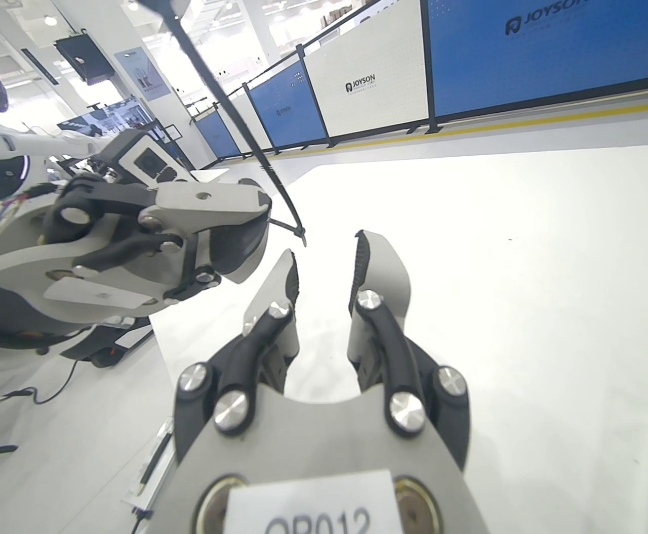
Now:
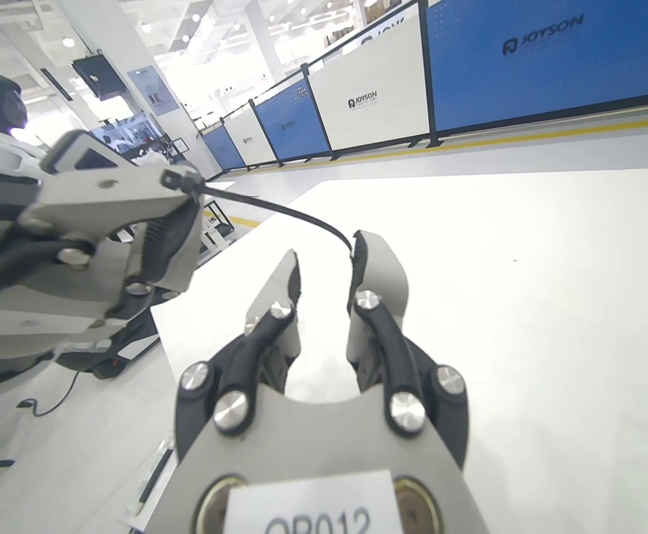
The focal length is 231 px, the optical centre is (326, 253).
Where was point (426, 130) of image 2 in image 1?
[425, 116]
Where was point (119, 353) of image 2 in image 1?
[117, 342]
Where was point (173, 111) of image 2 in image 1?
[164, 96]
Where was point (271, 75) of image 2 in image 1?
[266, 58]
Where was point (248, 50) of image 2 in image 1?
[242, 31]
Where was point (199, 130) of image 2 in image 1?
[192, 116]
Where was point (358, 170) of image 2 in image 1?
[355, 157]
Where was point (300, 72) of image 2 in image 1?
[296, 53]
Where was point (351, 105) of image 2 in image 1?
[348, 89]
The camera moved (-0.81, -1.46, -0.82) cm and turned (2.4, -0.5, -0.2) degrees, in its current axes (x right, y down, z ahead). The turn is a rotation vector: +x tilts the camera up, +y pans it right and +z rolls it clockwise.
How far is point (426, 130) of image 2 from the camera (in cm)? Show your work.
Match in image 1: (425, 116)
Lens distortion: small
With the camera's turn undone = (425, 116) rotated by (-2.4, 0.5, 0.2) degrees = (425, 129)
Disparity in x = 425 − 426 = -1 px, too small to triangulate
Depth by eye ≈ 222.4 cm
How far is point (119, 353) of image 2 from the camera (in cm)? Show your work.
Match in image 1: (117, 342)
Lens distortion: too large to triangulate
Depth by eye ≈ 147.6 cm
